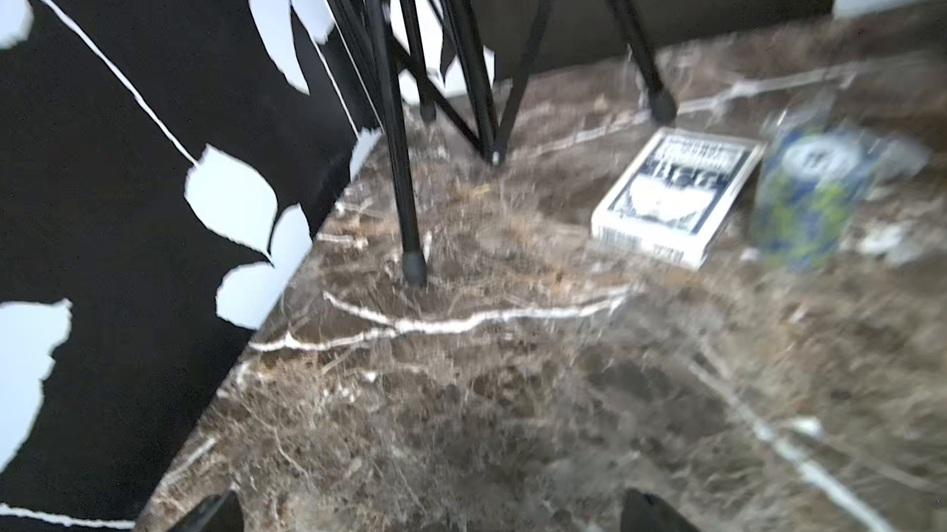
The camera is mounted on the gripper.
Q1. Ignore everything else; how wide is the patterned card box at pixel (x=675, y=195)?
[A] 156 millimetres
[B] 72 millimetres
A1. B

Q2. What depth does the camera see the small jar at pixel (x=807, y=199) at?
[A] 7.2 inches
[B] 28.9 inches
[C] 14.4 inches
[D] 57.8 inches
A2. A

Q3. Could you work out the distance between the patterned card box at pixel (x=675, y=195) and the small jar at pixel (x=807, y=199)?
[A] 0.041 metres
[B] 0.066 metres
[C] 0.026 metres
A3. B

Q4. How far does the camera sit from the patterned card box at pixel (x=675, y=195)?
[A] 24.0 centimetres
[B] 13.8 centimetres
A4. A

